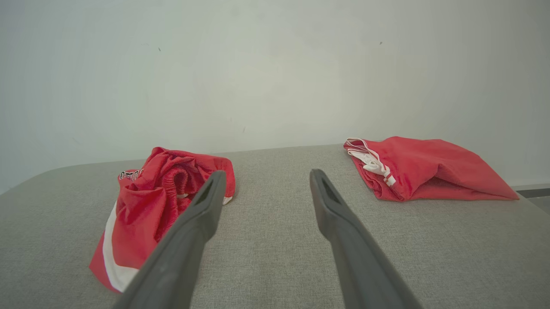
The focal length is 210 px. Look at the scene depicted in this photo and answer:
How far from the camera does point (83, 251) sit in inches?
10.49

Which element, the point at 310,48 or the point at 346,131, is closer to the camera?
the point at 310,48

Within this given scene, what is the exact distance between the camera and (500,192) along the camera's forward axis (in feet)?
0.924

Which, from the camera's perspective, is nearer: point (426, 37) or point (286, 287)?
point (286, 287)

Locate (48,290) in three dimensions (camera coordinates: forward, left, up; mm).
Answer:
(226, 265, -142)

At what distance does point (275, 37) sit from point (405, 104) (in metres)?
0.398

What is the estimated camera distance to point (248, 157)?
1.510 feet

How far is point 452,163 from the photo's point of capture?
302mm

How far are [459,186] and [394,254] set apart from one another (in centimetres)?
15.6

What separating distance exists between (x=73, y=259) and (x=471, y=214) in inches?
20.41

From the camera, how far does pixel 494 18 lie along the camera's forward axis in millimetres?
475

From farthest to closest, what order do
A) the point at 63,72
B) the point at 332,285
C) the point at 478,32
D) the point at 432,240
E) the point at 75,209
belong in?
1. the point at 63,72
2. the point at 478,32
3. the point at 75,209
4. the point at 432,240
5. the point at 332,285

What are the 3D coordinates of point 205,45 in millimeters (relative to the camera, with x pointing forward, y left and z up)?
(538, 181, 320)

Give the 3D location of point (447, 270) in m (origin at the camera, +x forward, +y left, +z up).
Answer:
(0.206, -0.176, -0.104)

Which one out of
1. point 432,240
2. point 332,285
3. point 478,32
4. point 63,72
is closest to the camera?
point 332,285

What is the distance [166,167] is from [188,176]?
0.122 feet

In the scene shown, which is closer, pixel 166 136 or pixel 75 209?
pixel 75 209

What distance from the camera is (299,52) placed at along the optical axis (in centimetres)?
53.6

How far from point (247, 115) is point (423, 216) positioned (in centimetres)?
49.8

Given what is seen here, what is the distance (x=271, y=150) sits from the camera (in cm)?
48.9

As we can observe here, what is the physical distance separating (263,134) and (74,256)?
0.497m

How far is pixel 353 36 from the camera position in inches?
20.23

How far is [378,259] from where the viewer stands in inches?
2.46
